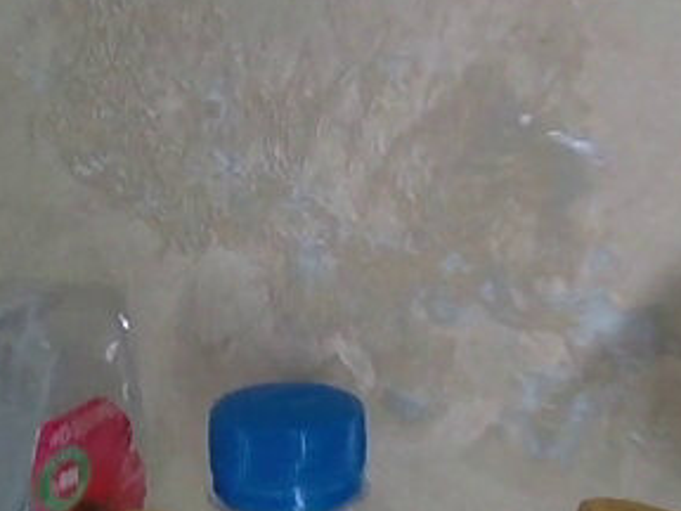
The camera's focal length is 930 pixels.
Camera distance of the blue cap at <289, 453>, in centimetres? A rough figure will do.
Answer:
Roughly 18 cm from the viewpoint.
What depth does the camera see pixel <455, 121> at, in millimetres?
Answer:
It's roughly 202 mm from the lens.
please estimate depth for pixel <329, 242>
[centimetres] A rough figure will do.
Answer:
Pixel <329, 242> sits about 21 cm away.
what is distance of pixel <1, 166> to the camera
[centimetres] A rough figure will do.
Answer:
23 cm or so.
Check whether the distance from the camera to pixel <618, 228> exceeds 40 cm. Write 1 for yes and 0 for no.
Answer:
0
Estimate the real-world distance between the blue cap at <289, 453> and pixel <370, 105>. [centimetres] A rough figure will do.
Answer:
Roughly 8 cm in a straight line.
